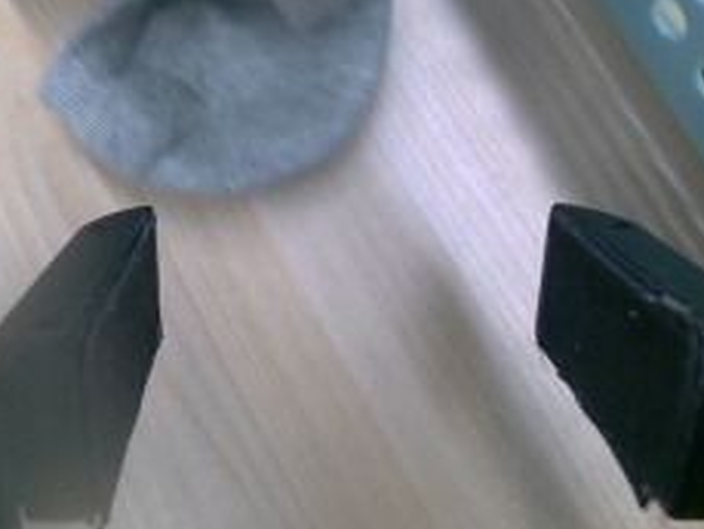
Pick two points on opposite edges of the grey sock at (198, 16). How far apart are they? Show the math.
Real span ≈ 6.4 cm
Edges: (93, 16), (388, 16)
Apparent span = 388 - 93 = 295 px
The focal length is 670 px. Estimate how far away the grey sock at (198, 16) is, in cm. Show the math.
Distance = focal length * real span / apparent span = 670 * 6.4 / 295 = 14.5 cm
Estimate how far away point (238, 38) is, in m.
0.149
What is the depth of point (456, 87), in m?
0.150
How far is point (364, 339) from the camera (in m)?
0.146
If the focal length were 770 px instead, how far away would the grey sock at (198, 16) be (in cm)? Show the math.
Distance = focal length * real span / apparent span = 770 * 6.4 / 295 = 16.7 cm
